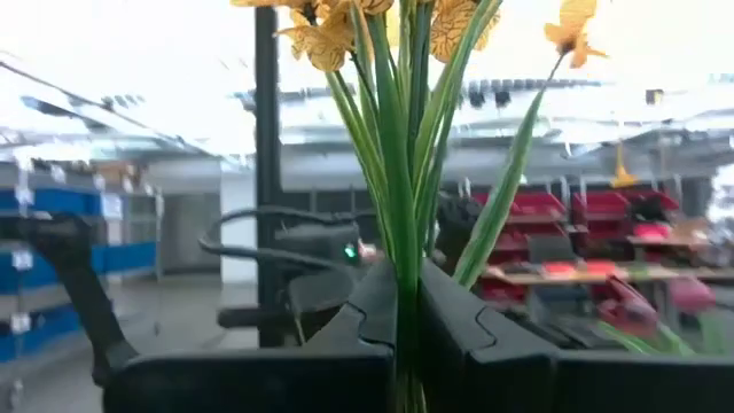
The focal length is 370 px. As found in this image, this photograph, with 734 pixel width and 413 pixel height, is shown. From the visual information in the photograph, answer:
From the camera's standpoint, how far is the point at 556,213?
389.7 cm

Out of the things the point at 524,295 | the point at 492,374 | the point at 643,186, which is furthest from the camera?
the point at 643,186

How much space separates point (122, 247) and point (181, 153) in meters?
1.531

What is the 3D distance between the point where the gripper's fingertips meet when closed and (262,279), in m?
0.544

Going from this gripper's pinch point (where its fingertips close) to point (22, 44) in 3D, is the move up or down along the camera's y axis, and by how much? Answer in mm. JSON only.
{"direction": "up", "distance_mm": 1426}

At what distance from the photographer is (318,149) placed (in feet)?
15.643

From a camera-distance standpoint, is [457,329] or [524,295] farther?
[524,295]

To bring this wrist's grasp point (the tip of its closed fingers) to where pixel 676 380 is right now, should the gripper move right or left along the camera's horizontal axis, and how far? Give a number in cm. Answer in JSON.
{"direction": "right", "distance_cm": 1.8}

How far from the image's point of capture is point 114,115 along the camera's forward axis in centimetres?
393.2

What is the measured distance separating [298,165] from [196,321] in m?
2.174

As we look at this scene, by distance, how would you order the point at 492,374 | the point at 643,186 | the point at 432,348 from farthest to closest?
the point at 643,186 → the point at 432,348 → the point at 492,374

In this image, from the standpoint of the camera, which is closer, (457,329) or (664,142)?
(457,329)

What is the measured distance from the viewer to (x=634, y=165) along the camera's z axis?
4396 mm

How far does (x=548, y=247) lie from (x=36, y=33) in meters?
5.028

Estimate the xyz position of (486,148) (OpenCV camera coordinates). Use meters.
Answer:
(1.449, -0.730, 4.531)

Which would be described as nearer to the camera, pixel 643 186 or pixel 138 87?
pixel 138 87

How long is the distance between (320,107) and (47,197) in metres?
2.785

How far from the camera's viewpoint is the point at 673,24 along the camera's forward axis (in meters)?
3.505

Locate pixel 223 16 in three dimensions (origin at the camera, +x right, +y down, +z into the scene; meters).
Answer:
(-1.285, -1.685, 3.225)

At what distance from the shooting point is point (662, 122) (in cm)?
432.8

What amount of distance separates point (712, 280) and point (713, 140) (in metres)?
2.381

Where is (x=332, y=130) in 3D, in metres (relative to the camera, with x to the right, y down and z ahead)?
(-0.479, -1.008, 4.790)

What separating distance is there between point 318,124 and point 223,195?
1611mm

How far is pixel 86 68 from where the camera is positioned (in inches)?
135.76

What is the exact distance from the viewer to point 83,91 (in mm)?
3662

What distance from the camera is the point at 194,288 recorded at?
5.130 meters

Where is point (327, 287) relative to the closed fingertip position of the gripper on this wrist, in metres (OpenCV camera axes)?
(-0.037, 0.031, 0.122)
